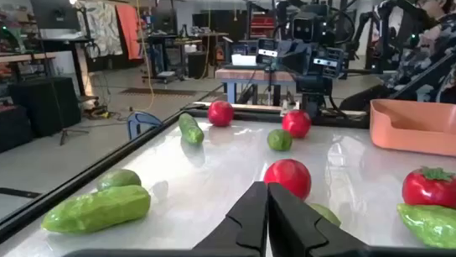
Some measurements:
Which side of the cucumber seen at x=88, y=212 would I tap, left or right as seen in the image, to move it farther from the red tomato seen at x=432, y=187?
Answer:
right
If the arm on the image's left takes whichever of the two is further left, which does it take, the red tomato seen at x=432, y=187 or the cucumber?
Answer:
the cucumber
